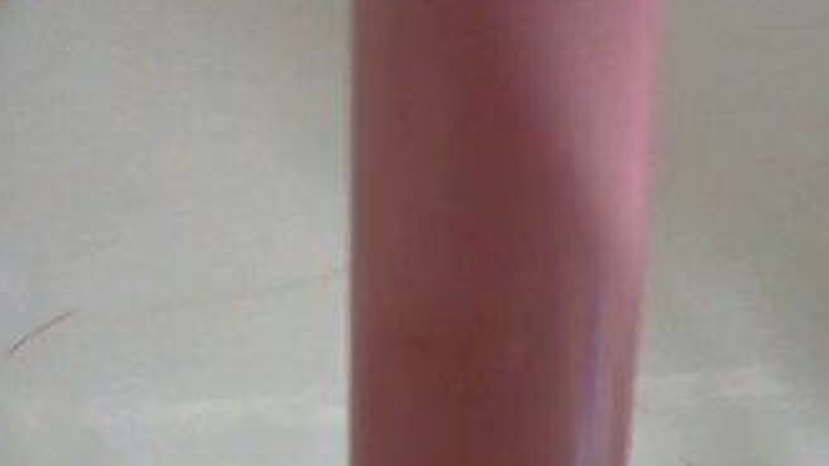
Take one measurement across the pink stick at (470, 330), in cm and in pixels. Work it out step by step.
Actual span ≈ 1.4 cm
Edge pixels: (354, 327), (636, 335)
Span in pixels = √((636 − 354)² + (335 − 327)²) = 282 px
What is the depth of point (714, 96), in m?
0.17
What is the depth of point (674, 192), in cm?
17.5
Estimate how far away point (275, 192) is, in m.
0.18
